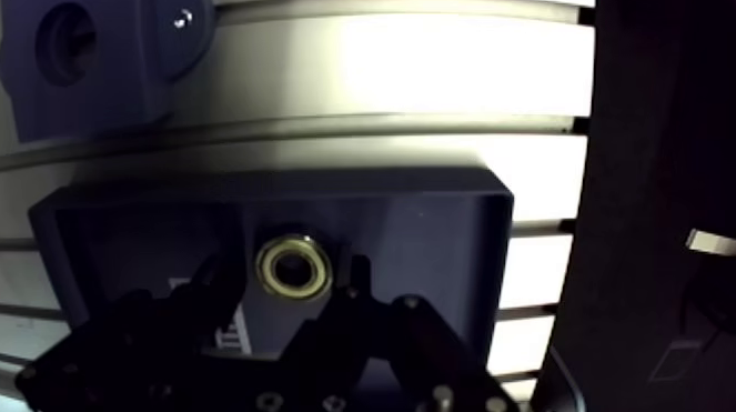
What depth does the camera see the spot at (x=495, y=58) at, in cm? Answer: Roughly 16.1 centimeters.
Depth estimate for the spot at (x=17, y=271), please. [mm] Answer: 195 millimeters.
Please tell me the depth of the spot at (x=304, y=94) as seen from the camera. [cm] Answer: Its depth is about 16.5 centimeters.
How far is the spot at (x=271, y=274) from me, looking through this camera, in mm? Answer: The camera is 176 millimeters from the spot at (x=271, y=274).
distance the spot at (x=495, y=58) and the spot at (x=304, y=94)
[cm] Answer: Just about 7.9 centimeters.
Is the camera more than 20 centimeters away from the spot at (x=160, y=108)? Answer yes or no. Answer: No
